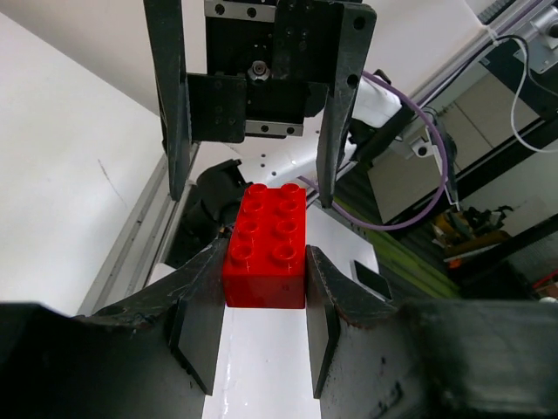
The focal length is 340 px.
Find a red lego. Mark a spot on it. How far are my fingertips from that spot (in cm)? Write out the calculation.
Where the fingertips would meet: pixel (265, 251), depth ≈ 14.9 cm
Red lego: pixel (264, 262), depth ≈ 13.0 cm
Ahead = object depth − fingertip depth = 13.0 − 14.9 = -1.9 cm
Right of the fingertips ≈ 0.1 cm
Down from the fingertips ≈ 0.2 cm
Total distance = √(ahead² + right² + down²) = √((-1.9)² + 0.1² + 0.2²) = 1.9 cm
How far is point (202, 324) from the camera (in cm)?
10.1
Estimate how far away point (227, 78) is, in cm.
23.2
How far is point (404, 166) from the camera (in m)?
3.800
